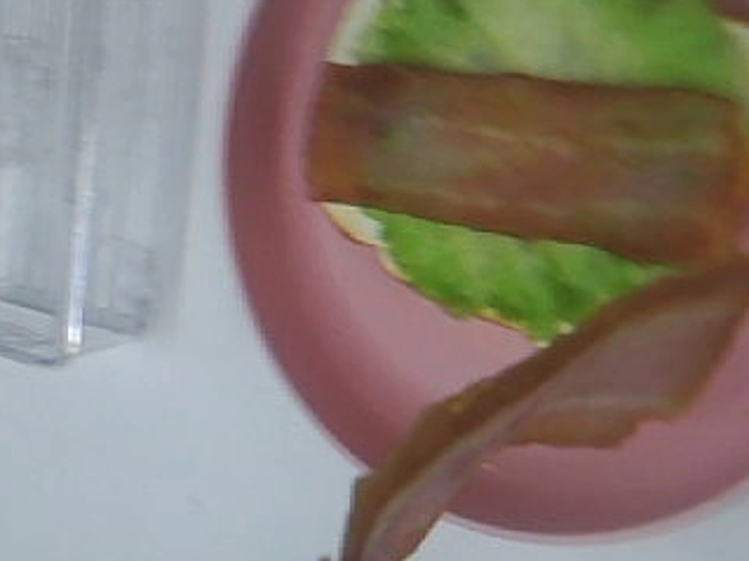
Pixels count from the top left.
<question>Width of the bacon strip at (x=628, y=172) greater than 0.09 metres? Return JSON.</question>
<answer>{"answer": false}</answer>
